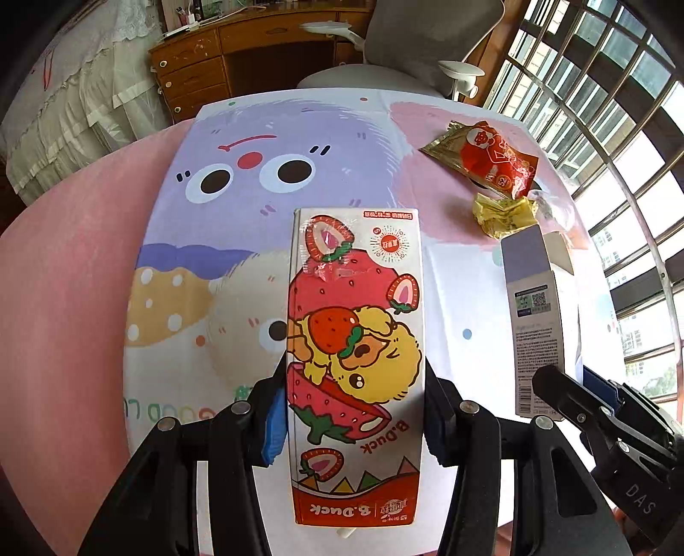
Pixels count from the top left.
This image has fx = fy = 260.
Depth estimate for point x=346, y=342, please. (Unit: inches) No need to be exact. Point x=346, y=342 sits about 3 in away.
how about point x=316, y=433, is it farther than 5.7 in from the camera Nope
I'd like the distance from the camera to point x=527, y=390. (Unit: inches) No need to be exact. Somewhere near 5 in.
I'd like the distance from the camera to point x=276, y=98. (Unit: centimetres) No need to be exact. I'd say 32 cm.
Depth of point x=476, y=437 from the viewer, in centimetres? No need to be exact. 6 cm or so.
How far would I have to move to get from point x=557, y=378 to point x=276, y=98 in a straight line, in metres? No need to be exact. It comes to 0.47 m.
